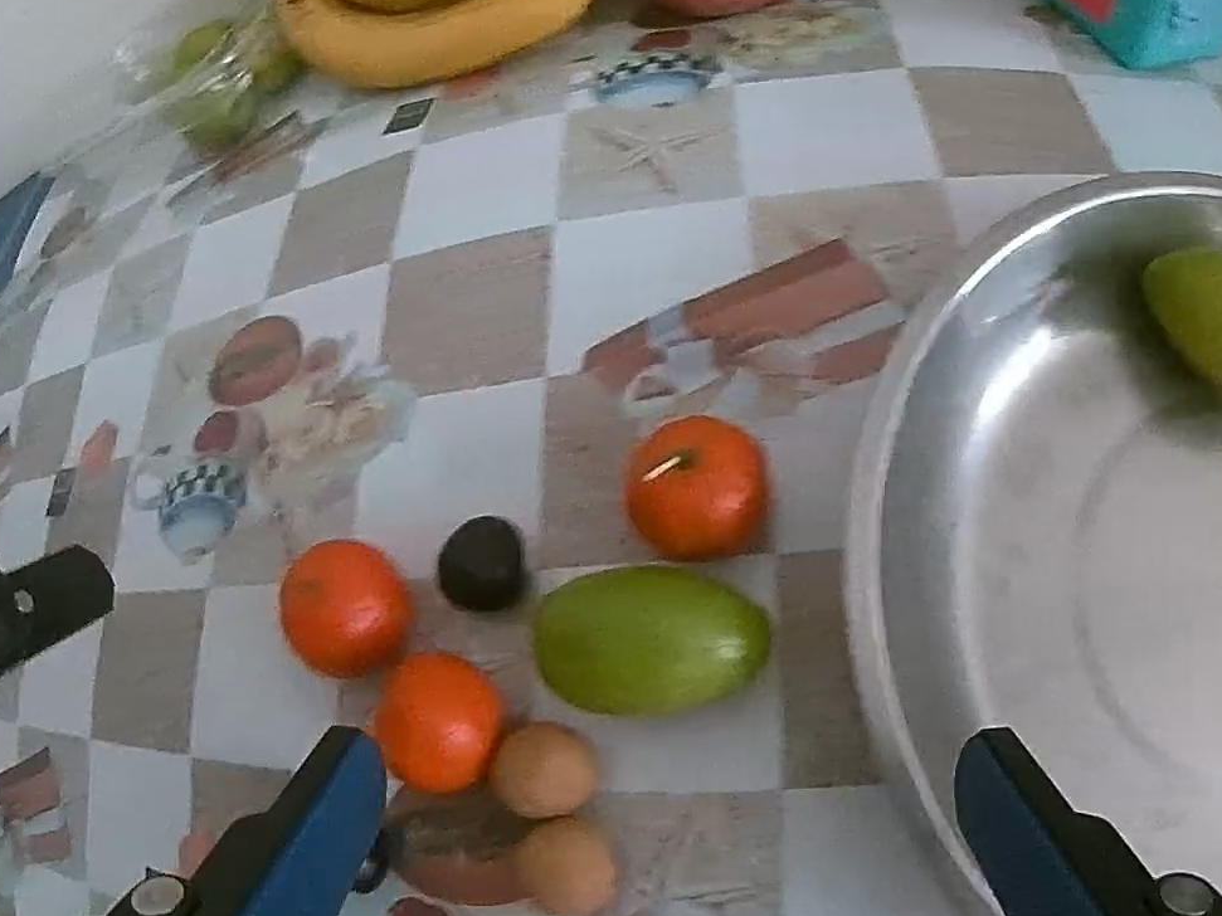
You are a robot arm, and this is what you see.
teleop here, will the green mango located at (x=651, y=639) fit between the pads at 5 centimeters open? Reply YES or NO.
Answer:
YES
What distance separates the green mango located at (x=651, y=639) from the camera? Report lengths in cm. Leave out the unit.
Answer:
17.5
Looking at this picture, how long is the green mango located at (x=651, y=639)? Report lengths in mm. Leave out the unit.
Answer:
56
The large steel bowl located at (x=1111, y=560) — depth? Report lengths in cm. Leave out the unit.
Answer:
18.3
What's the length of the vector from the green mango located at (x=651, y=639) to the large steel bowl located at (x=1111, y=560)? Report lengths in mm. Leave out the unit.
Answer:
124
